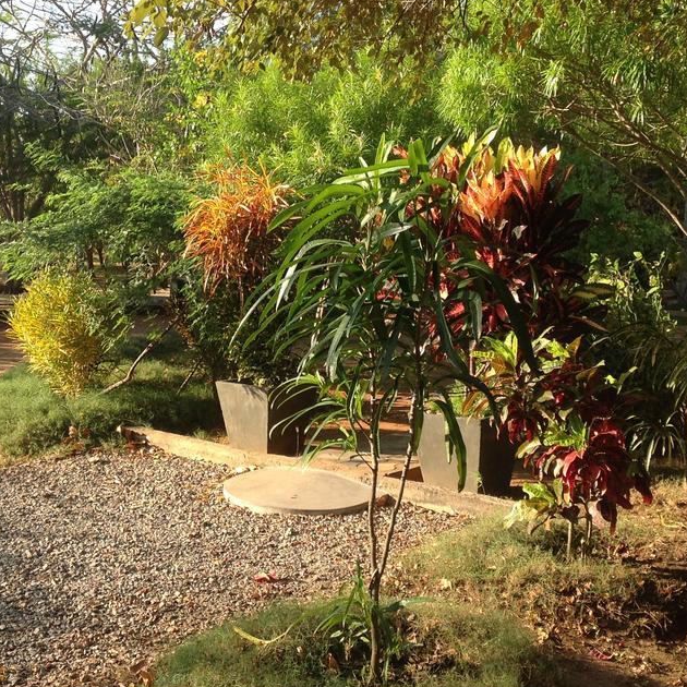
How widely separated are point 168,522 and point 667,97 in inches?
189

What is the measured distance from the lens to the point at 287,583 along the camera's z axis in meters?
4.58

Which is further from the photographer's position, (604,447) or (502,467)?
(502,467)

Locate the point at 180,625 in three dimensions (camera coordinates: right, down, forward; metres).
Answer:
(-0.74, 1.27, 4.08)

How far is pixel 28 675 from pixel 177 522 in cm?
211

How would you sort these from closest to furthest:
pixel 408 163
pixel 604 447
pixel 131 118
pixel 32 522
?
pixel 408 163
pixel 604 447
pixel 32 522
pixel 131 118

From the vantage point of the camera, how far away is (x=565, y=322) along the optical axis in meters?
4.54

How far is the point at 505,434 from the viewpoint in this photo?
6.03m

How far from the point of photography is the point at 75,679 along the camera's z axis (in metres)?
3.53

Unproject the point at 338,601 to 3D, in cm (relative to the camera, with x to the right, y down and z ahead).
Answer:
(-2, 92, 323)

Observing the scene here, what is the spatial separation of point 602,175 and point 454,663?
9350 millimetres

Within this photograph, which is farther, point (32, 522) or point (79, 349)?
point (79, 349)

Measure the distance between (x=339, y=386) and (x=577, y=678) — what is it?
1450mm

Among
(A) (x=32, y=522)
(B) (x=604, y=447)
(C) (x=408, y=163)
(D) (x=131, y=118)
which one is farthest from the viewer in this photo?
(D) (x=131, y=118)

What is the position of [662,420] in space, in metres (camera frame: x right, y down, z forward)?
(2.20, 0.53, 6.28)

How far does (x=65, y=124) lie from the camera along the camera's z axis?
20889mm

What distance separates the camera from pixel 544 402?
4.24 meters

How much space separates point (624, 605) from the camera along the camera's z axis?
3.96 metres

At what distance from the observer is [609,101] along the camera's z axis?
695 cm

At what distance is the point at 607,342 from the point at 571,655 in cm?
311

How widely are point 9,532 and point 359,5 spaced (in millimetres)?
3968

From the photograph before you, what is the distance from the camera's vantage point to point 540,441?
4324mm

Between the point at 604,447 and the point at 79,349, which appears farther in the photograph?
the point at 79,349
